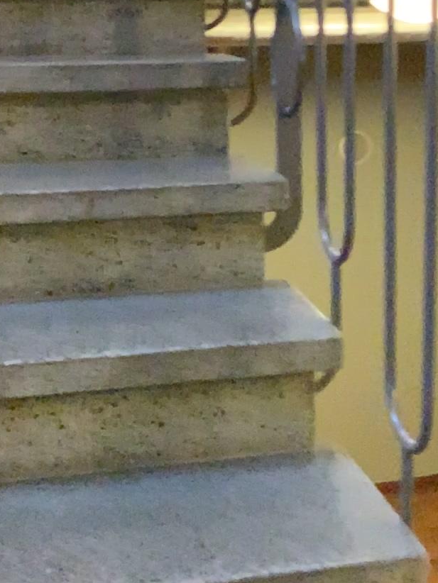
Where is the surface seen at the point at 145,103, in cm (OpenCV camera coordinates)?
(-13, -32, 196)

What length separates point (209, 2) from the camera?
2.14 m

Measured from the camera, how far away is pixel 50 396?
143 centimetres

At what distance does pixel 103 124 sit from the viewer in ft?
6.43

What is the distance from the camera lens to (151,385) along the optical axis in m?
1.45

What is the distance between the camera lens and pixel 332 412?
1491mm

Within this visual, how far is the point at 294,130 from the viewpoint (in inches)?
69.6

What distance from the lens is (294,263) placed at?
1786 millimetres

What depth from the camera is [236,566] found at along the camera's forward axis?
1199mm

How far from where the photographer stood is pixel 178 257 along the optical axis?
5.66ft
